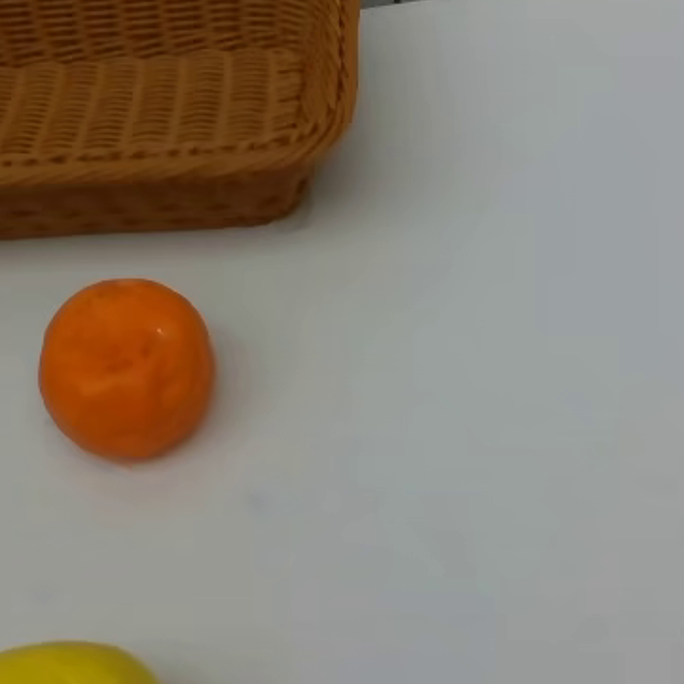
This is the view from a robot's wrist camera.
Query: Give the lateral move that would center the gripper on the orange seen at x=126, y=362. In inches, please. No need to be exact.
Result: 2 inches to the left.
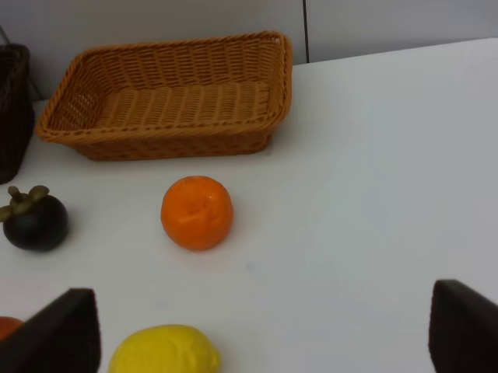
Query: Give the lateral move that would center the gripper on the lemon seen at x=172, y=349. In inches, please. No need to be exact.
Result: 2 inches to the left.
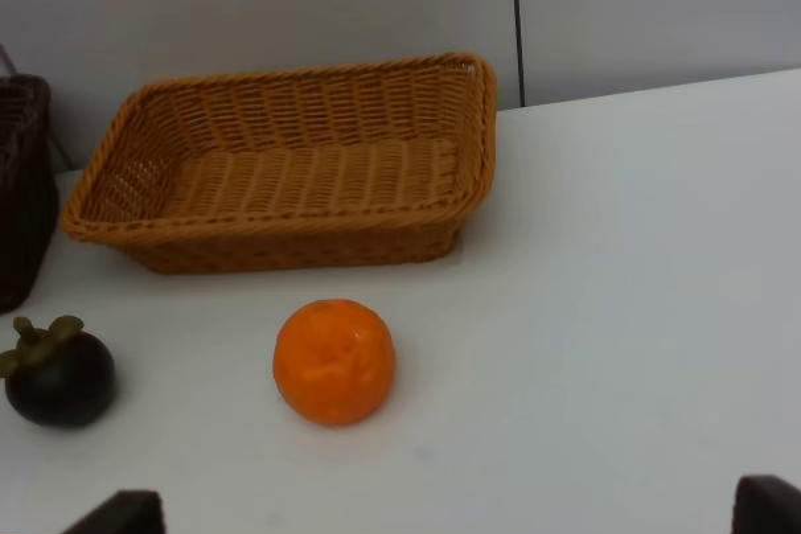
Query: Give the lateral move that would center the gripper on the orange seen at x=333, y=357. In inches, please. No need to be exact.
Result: 2 inches to the left.
